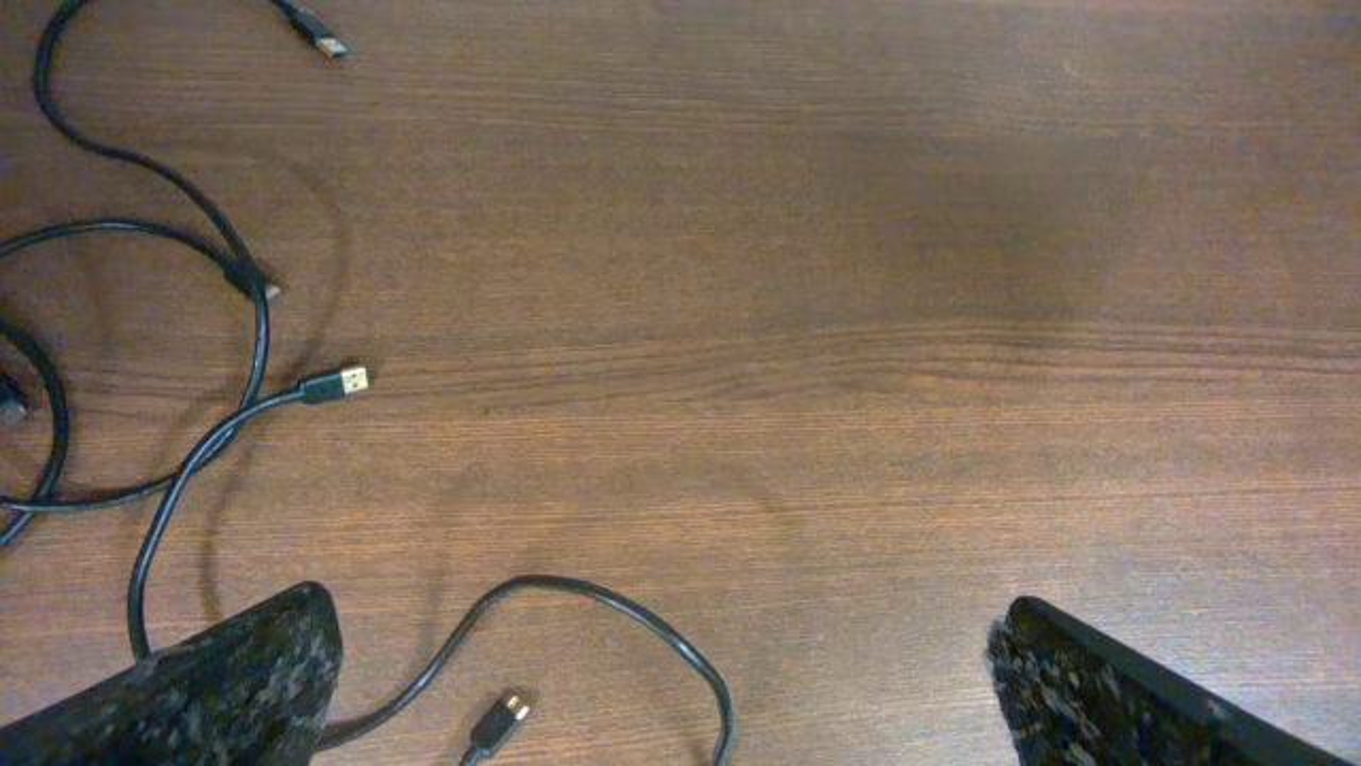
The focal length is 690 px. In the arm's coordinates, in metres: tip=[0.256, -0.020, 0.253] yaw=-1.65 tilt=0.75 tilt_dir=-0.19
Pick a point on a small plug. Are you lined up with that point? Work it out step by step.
Small plug: pixel (328, 386)
Spot straight below the gripper: (628, 599)
Offset right in the picture ≈ -0.156 m
Offset up in the picture ≈ 0.103 m
Picture right, in the arm's axes = (cos(yaw), sin(yaw)) = (cos(-1.65), sin(-1.65)) = (-0.079, -0.997)
Picture up, in the arm's axes = (-sin(yaw), cos(yaw)) = (0.997, -0.079)
Move = offset right × picture right + offset up × picture up = -0.156 × (-0.079, -0.997) + 0.103 × (0.997, -0.079) = (0.115, 0.147) m
New position = tip + move = (0.256, -0.020) + (0.115, 0.147) = (0.371, 0.127) m
Distance to move = √(0.115² + 0.147²) = 0.187 m
Lined up (within 0.02 m)? 0.187 ≥ 0.02, so no
